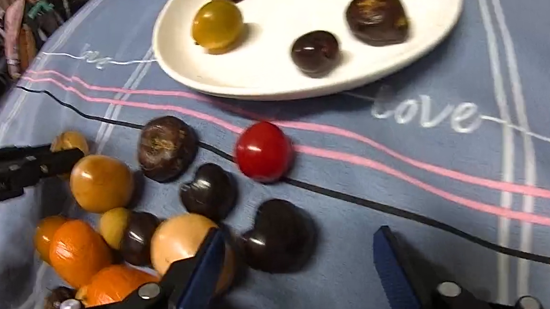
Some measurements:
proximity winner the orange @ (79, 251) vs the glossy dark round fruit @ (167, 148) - the orange
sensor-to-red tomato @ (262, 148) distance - 6 in
